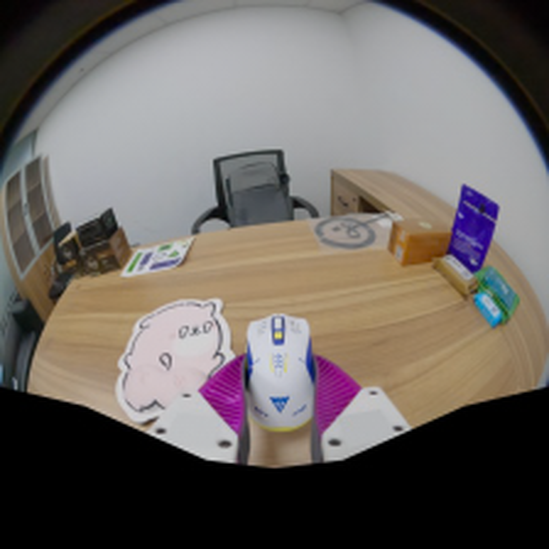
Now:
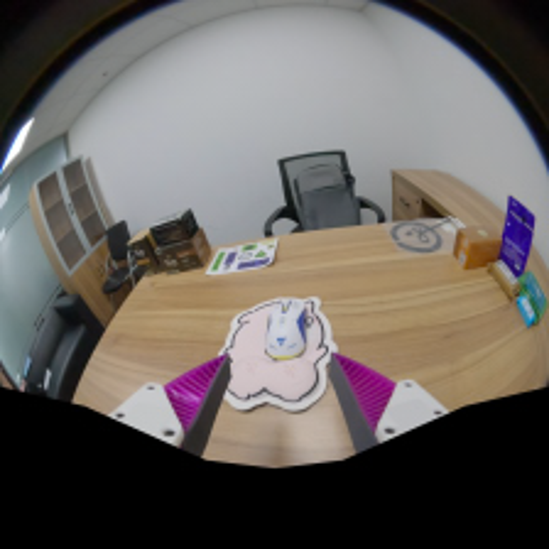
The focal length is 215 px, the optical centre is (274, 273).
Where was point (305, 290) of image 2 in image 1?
[209, 291]
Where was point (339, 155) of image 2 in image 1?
[276, 155]
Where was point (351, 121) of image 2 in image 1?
[294, 120]
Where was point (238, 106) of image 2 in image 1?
[183, 104]
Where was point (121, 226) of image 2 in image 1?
[65, 228]
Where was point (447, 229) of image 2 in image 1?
[383, 223]
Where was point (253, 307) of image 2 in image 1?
[156, 310]
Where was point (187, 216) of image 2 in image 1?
[106, 216]
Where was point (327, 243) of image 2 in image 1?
[242, 241]
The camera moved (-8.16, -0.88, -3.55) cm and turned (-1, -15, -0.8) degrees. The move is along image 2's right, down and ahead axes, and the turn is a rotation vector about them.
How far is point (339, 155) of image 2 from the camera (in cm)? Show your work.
In image 1: (276, 155)
Lens distortion: too large to triangulate
Depth ≈ 110.6 cm
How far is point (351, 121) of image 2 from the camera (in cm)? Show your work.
In image 1: (294, 120)
Lens distortion: too large to triangulate
Depth ≈ 117.3 cm
